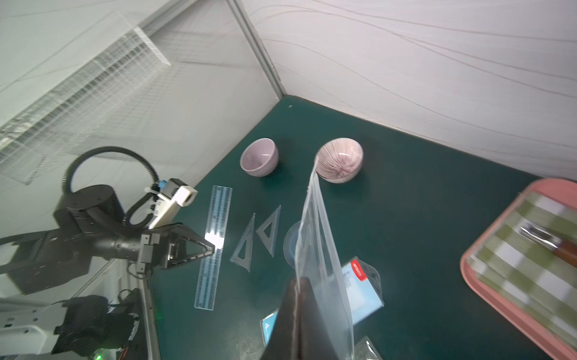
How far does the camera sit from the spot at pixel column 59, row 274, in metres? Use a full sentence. The camera is separated from the spot at pixel column 59, row 274 by 0.31 metres.
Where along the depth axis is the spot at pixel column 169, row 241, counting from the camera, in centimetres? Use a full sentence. From the lens, the spot at pixel column 169, row 241 is about 33 centimetres away.
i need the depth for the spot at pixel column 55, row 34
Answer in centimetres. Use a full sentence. The spot at pixel column 55, row 34 sits 46 centimetres from the camera.
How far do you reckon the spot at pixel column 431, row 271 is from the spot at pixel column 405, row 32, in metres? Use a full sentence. The distance from the spot at pixel column 431, row 271 to the spot at pixel column 405, row 32 is 0.40 metres.
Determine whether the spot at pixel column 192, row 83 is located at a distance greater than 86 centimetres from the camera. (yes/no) No.
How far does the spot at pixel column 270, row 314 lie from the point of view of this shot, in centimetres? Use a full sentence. The spot at pixel column 270, row 314 appears at a camera distance of 39 centimetres.
